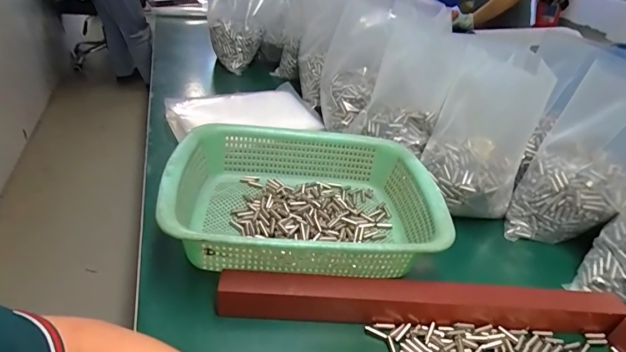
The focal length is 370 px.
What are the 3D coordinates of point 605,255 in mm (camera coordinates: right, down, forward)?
(330, 90, 421)

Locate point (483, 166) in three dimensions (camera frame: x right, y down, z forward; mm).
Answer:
(214, -12, 468)

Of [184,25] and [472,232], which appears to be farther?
[184,25]

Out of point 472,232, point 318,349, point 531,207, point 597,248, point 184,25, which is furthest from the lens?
point 184,25

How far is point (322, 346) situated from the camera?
13.53 inches

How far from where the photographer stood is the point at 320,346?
0.344 metres

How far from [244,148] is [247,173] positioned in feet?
0.121

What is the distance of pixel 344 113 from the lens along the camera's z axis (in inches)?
25.16

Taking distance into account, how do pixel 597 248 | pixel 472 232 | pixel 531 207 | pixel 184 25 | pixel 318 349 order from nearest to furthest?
pixel 318 349 → pixel 597 248 → pixel 531 207 → pixel 472 232 → pixel 184 25

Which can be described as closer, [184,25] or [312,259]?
[312,259]

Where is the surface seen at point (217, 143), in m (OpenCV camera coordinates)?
(-0.123, -0.042, 0.480)

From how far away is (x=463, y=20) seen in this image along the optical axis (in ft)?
4.367

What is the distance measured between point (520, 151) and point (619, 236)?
137mm

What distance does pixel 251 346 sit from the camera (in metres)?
0.343

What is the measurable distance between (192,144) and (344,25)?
0.348 meters

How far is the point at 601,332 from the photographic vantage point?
379 mm

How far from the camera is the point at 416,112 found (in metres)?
0.539

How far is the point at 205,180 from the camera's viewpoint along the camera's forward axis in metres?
0.474

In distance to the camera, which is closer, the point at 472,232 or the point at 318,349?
the point at 318,349

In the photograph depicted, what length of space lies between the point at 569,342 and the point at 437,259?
0.202 m

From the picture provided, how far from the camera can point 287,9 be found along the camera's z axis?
0.777 metres

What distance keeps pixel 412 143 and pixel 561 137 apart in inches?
7.29

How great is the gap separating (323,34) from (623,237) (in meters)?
0.558
